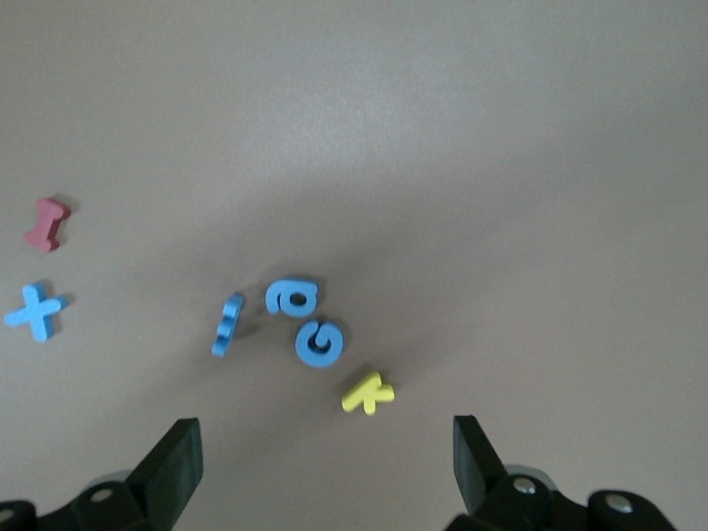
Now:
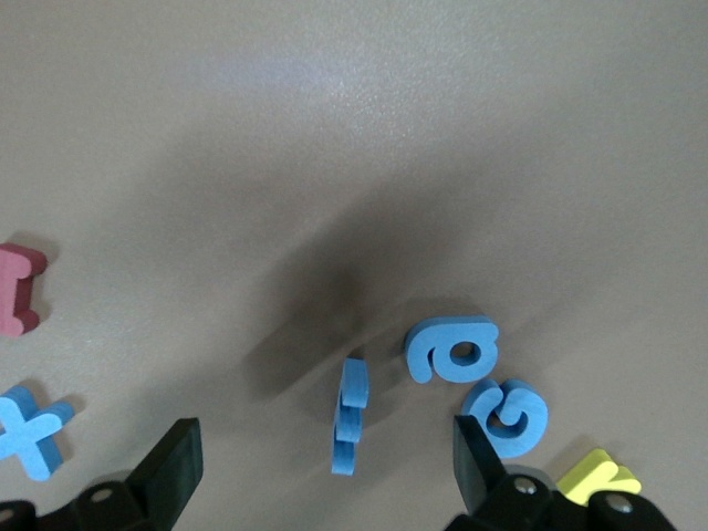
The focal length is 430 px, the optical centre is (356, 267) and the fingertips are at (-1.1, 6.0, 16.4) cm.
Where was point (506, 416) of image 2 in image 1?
[318, 340]
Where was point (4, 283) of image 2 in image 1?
[46, 220]
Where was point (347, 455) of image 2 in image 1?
[222, 343]
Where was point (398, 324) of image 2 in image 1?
[265, 278]
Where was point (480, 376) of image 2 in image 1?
[305, 314]
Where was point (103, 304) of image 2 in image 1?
[98, 241]
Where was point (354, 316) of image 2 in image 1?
[241, 272]
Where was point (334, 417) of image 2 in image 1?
[219, 323]
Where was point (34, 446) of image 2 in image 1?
[41, 319]
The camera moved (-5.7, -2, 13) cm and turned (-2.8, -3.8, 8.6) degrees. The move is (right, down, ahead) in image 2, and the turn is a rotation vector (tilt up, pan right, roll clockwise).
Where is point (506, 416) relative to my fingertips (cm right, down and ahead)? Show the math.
Same point in image 1: (318, 340)
Lens distortion: small
Without the rotation = (318, 340) rotated by (2.8, 3.8, -8.6) degrees = (356, 321)
Disparity in x = 356 − 506 = -150 px
Pixels from centre = 356 − 356 = 0 px
Depth = (focal length × move right − pixels from centre × move ahead) ÷ disparity = (430 × (-5.7) − 0 × 13) ÷ (-150) = (-2451 − 0) ÷ (-150) = -2451 ÷ (-150) = 16.3 cm
Right of the camera = (x − centre x) × depth ÷ focal length = (506 − 356) × 16.3 ÷ 430 = 5.7 cm
Down from the camera = (y − centre y) × depth ÷ focal length = (416 − 267) × 16.3 ÷ 430 = 5.6 cm
Offset = (right, down, depth) − fingertips = (5.7, 5.6, 16.3) − (-1.1, 6.0, 16.4) = (6.8, -0.4, -0.1) cm
Between the fingers? no
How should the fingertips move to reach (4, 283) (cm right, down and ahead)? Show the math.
Same point in image 1: (46, 220)
Lens distortion: small
Without the rotation = (46, 220) rotated by (2.8, 3.8, -8.6) degrees = (81, 244)
Disparity in x = 81 − 4 = 77 px
Pixels from centre = 81 − 356 = -275 px
Depth = (focal length × move right − pixels from centre × move ahead) ÷ disparity = (430 × (-5.7) − (-275) × 13) ÷ 77 = (-2451 − (-3575)) ÷ 77 = 1124 ÷ 77 = 14.6 cm
Right of the camera ≈ -12.1 cm
Down from the camera ≈ 0.6 cm
Offset = (right, down, depth) − fingertips = (-12.1, 0.6, 14.6) − (-1.1, 6.0, 16.4) = (-11.0, -5.4, -1.8) cm
Between the fingers? no
